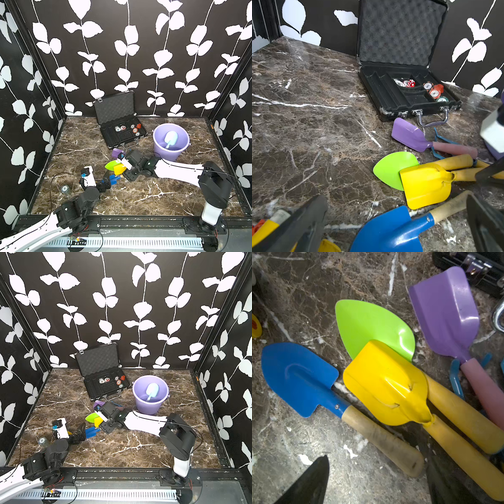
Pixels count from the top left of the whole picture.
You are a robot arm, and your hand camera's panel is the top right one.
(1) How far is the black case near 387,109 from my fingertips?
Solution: 9.8 inches.
